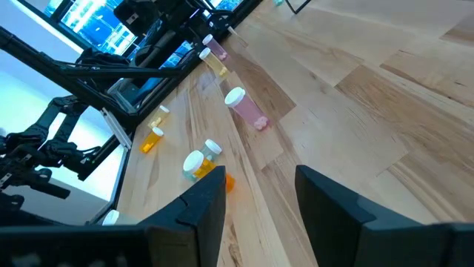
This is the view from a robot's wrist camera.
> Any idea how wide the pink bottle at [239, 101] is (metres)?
0.023 m.
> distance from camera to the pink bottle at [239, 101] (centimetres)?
28.4 cm.
